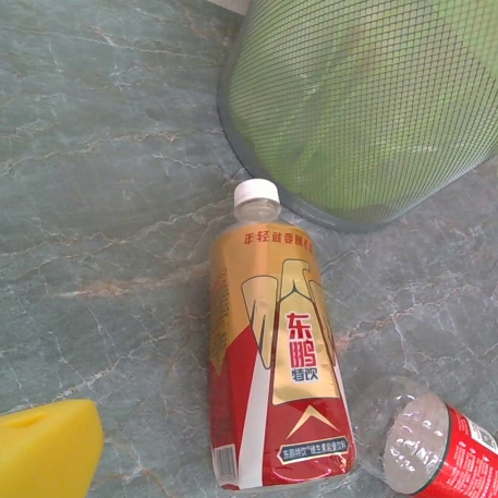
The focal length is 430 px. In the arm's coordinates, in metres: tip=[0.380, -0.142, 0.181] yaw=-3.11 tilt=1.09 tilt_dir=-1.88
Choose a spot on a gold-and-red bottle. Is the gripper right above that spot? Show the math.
Gold-and-red bottle: pixel (280, 414)
Going straight down, the gripper lands at: (140, 476)
Gap right in the image: about 0.047 m
Gap up in the image: about 0.025 m
Image right, in the arm's axes = (cos(yaw), sin(yaw)) = (cos(-3.11), sin(-3.11)) = (-1.000, -0.032)
Image up, in the arm's axes = (-sin(yaw), cos(yaw)) = (0.032, -1.000)
Move = gap right * image right + gap up * image up = 0.047 * (-1.000, -0.032) + 0.025 * (0.032, -1.000) = (-0.046, -0.027) m
Target = tip + move = (0.380, -0.142) + (-0.046, -0.027) = (0.334, -0.169) m
Length of the move = sqrt((-0.046)^2 + (-0.027)^2) = 0.053 m
Lined up (within 0.02 m)? 0.053 >= 0.02, so no
